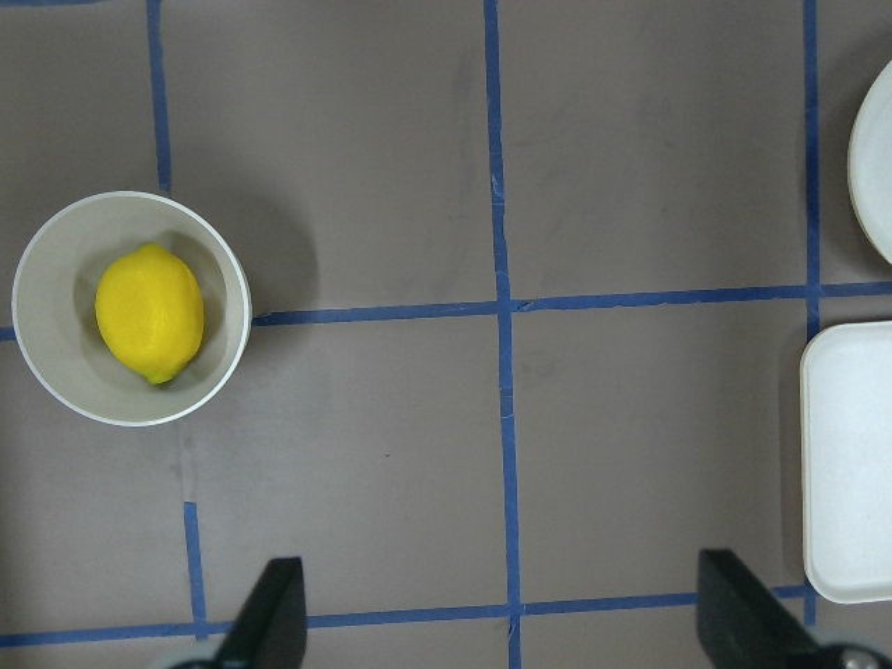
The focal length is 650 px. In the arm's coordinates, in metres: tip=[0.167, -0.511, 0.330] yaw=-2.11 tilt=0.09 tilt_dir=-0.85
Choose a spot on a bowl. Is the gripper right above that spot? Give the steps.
Bowl: at (55, 349)
Going straight down, the gripper lands at: (454, 400)
Gap right in the picture ~ -0.268 m
Gap up in the picture ~ 0.048 m
Picture right, in the arm's axes = (cos(yaw), sin(yaw)) = (cos(-2.11), sin(-2.11)) = (-0.513, -0.858)
Picture up, in the arm's axes = (-sin(yaw), cos(yaw)) = (0.858, -0.513)
Move = gap right * picture right + gap up * picture up = -0.268 * (-0.513, -0.858) + 0.048 * (0.858, -0.513) = (0.179, 0.205) m
Goal = tip + move = (0.167, -0.511) + (0.179, 0.205) = (0.346, -0.306) m
Length of the move = sqrt(0.179**2 + 0.205**2) = 0.272 m
Lined up (within 0.02 m)? 0.272 >= 0.02, so no
